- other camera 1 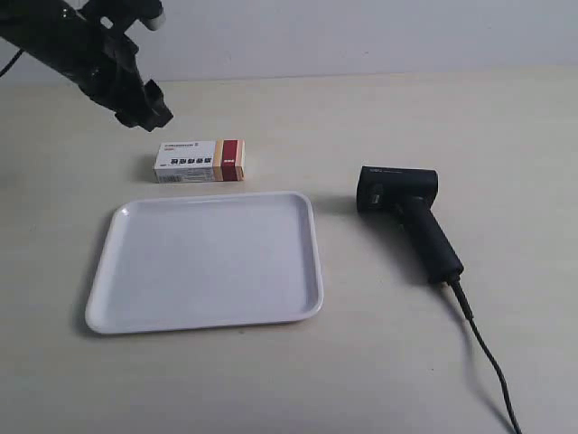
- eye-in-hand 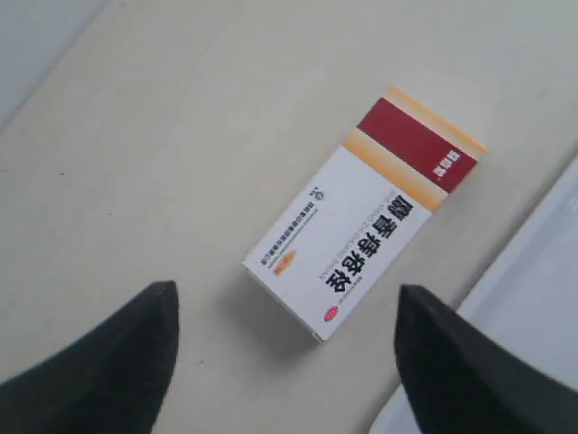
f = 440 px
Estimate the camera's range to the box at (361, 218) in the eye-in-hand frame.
23 centimeters, roughly.

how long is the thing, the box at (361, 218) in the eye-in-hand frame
I'd guess 12 centimeters.

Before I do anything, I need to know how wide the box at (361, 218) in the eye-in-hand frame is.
It's about 6 centimeters across.

